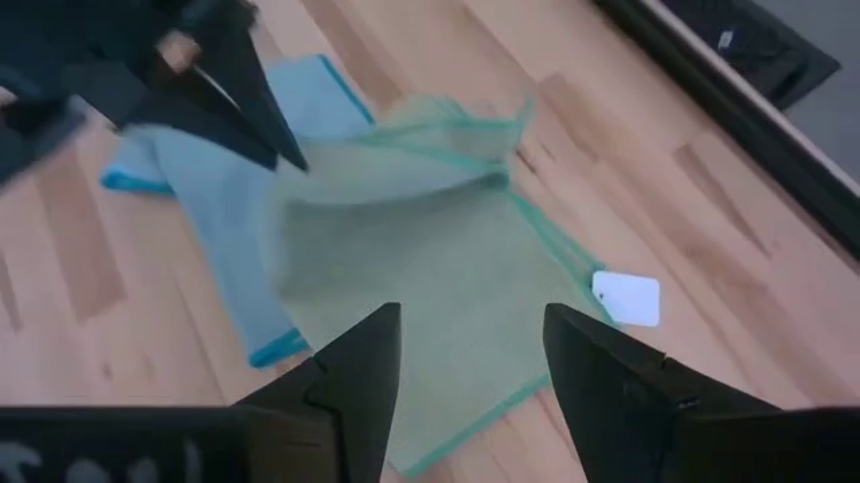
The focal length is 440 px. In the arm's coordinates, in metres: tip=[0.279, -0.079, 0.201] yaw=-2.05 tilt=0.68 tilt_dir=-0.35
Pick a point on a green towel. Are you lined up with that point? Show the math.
Green towel: pixel (405, 227)
Going straight down, the gripper lands at: (477, 363)
Offset right in the picture ≈ -0.056 m
Offset up in the picture ≈ 0.108 m
Picture right, in the arm's axes = (cos(yaw), sin(yaw)) = (cos(-2.05), sin(-2.05)) = (-0.461, -0.887)
Picture up, in the arm's axes = (-sin(yaw), cos(yaw)) = (0.887, -0.461)
Move = offset right × picture right + offset up × picture up = -0.056 × (-0.461, -0.887) + 0.108 × (0.887, -0.461) = (0.122, 0.000) m
Target = tip + move = (0.279, -0.079) + (0.122, 0.000) = (0.401, -0.079) m
Length of the move = √(0.122² + 0.000²) = 0.122 m
Lined up (within 0.02 m)? 0.122 ≥ 0.02, so no
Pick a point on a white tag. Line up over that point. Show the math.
White tag: pixel (625, 293)
Going straight down, the gripper lands at: (477, 363)
Offset right in the picture ≈ 0.109 m
Offset up in the picture ≈ 0.050 m
Picture right, in the arm's axes = (cos(yaw), sin(yaw)) = (cos(-2.05), sin(-2.05)) = (-0.461, -0.887)
Picture up, in the arm's axes = (-sin(yaw), cos(yaw)) = (0.887, -0.461)
Move = offset right × picture right + offset up × picture up = 0.109 × (-0.461, -0.887) + 0.050 × (0.887, -0.461) = (-0.006, -0.120) m
Target = tip + move = (0.279, -0.079) + (-0.006, -0.120) = (0.273, -0.199) m
Length of the move = √((-0.006)² + (-0.120)²) = 0.120 m
Lined up before the move (within 0.02 m)? 0.120 ≥ 0.02, so no
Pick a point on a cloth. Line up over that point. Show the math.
Cloth: pixel (168, 163)
Going straight down, the gripper lands at: (477, 363)
Offset right in the picture ≈ -0.277 m
Offset up in the picture ≈ 0.179 m
Picture right, in the arm's axes = (cos(yaw), sin(yaw)) = (cos(-2.05), sin(-2.05)) = (-0.461, -0.887)
Picture up, in the arm's axes = (-sin(yaw), cos(yaw)) = (0.887, -0.461)
Move = offset right × picture right + offset up × picture up = -0.277 × (-0.461, -0.887) + 0.179 × (0.887, -0.461) = (0.286, 0.163) m
Target = tip + move = (0.279, -0.079) + (0.286, 0.163) = (0.565, 0.084) m
Length of the move = √(0.286² + 0.163²) = 0.329 m
Lined up before the move (within 0.02 m)? 0.329 ≥ 0.02, so no
